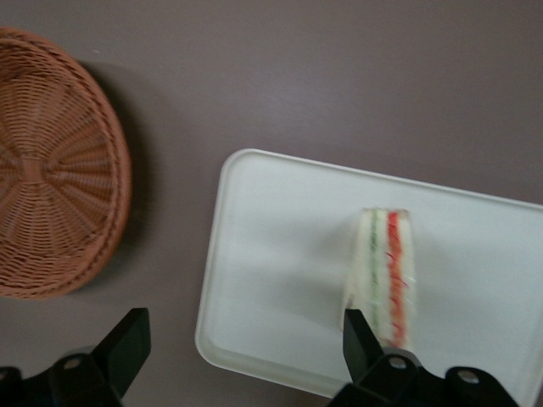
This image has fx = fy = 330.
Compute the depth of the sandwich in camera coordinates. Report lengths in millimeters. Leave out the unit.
300
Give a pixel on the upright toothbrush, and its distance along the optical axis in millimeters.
Not in the image.
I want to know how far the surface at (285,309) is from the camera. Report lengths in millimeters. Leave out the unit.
386
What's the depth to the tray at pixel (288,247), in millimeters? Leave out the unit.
374
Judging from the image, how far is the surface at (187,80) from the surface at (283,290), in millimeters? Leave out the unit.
263
